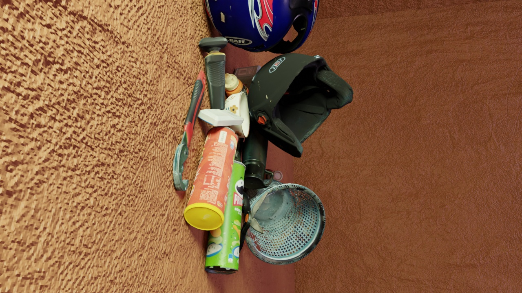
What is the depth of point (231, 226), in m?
0.77
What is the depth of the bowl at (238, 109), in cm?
93.2
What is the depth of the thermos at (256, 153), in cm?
102.9
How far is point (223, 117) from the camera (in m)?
0.79
